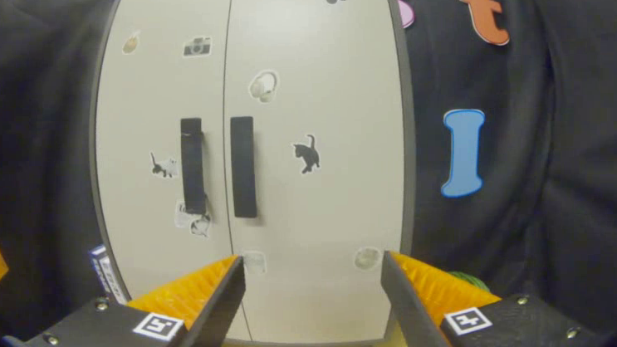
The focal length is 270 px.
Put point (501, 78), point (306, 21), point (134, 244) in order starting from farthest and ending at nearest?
point (501, 78) > point (134, 244) > point (306, 21)

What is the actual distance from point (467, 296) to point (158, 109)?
48.6 cm

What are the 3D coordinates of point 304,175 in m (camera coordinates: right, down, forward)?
(-0.006, 0.004, 0.379)

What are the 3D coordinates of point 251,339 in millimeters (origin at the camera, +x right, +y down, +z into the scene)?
(-118, 399, 448)

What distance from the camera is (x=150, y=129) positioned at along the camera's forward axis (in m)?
0.398

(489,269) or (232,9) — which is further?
(489,269)

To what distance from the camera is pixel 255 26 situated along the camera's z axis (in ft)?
1.161

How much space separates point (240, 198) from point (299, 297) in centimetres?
22.4

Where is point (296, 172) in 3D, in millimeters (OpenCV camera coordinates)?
(-18, -2, 379)

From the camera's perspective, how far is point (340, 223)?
15.36 inches

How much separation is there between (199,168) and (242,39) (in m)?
0.239

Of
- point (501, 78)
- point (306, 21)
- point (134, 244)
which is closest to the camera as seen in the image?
point (306, 21)

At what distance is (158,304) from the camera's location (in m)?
0.091

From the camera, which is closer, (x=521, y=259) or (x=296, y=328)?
(x=296, y=328)

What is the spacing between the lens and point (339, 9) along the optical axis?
0.341 metres

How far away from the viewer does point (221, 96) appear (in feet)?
1.330

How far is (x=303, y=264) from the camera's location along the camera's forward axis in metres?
0.404

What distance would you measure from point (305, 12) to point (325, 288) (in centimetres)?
51.1

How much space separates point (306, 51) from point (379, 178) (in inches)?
9.42

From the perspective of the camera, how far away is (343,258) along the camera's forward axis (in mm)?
401

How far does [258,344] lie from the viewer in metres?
0.450

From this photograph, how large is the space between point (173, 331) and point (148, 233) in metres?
0.442

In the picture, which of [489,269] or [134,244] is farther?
[489,269]
